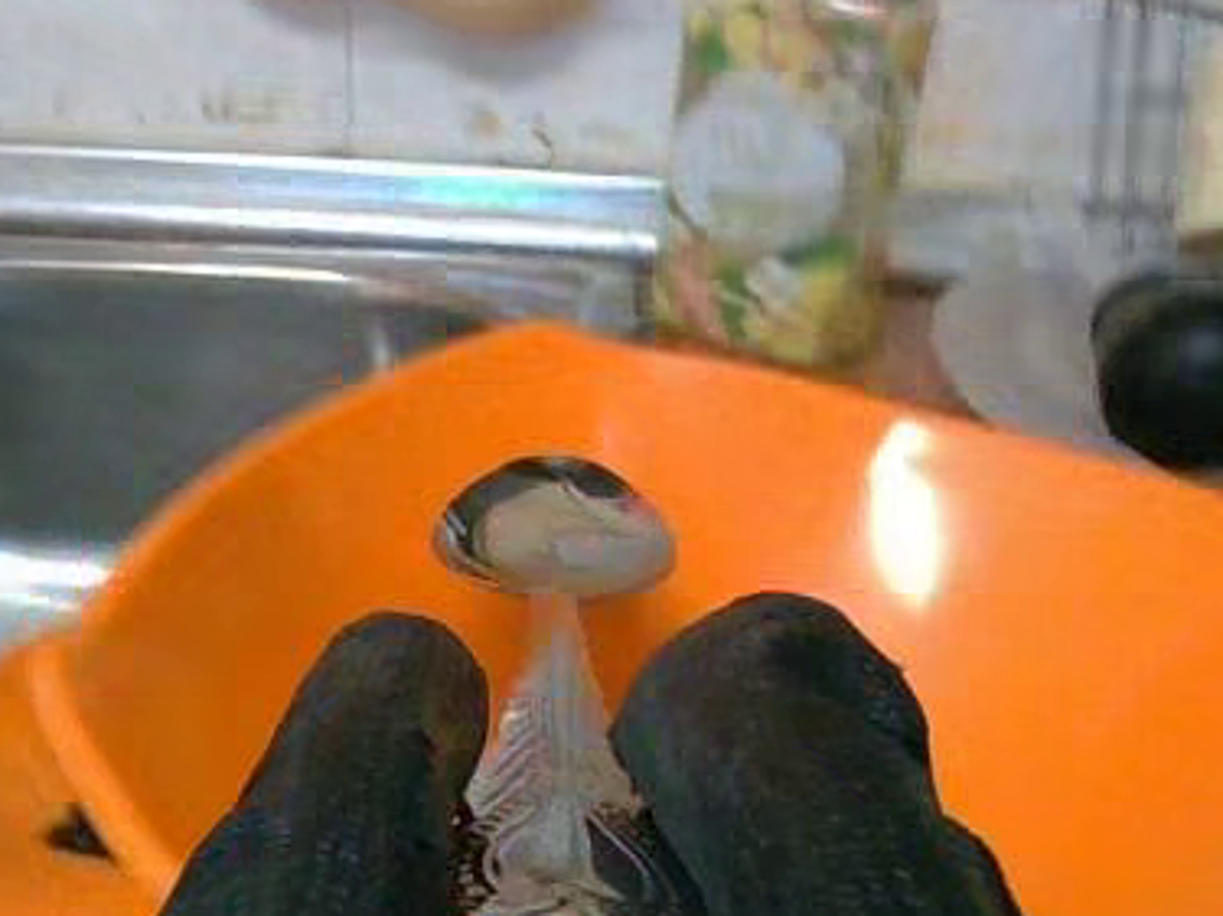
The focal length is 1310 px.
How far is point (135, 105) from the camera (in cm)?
59.0
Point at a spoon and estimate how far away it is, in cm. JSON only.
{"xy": [565, 858], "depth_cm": 9.5}
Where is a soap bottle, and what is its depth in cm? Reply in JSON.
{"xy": [807, 50], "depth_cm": 40.9}
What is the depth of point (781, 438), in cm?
26.5
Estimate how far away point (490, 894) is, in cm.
9.4
